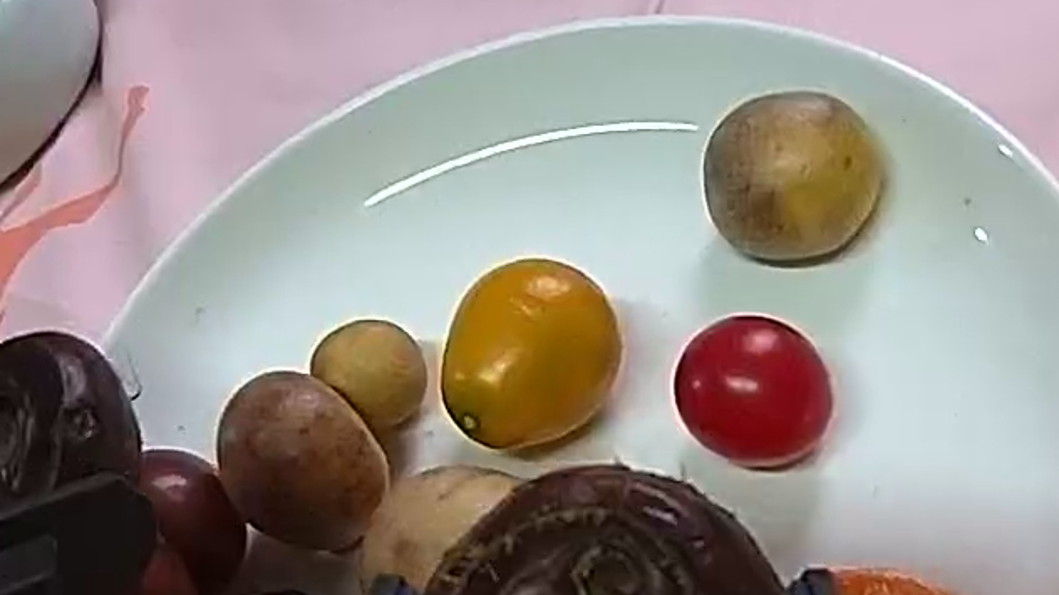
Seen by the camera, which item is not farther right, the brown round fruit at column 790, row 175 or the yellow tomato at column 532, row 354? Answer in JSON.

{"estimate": "the yellow tomato"}

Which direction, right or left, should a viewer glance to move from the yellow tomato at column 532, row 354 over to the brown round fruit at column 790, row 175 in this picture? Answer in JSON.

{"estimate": "right"}

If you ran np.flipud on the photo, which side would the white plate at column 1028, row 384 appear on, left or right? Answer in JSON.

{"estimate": "right"}

